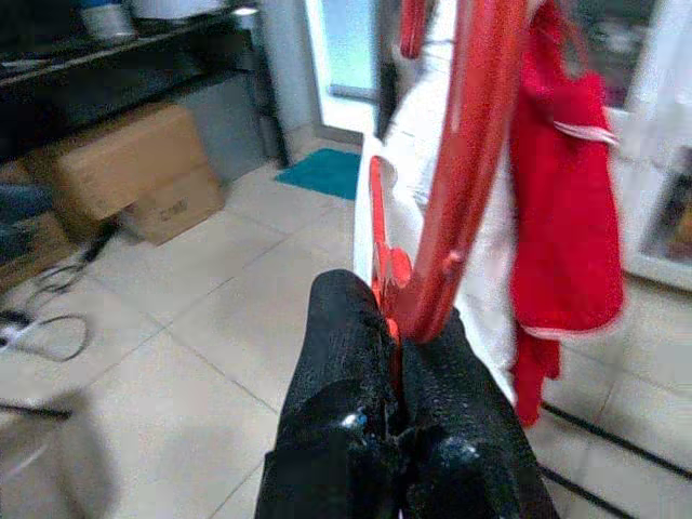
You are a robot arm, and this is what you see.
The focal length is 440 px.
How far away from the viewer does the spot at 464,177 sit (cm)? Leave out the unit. 6.7
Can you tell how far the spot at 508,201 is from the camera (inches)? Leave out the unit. 20.3
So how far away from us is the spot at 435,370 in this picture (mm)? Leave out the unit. 63
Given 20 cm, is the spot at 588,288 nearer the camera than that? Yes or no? no
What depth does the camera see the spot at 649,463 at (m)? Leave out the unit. 0.836
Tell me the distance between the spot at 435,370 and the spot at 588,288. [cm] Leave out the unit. 44.6
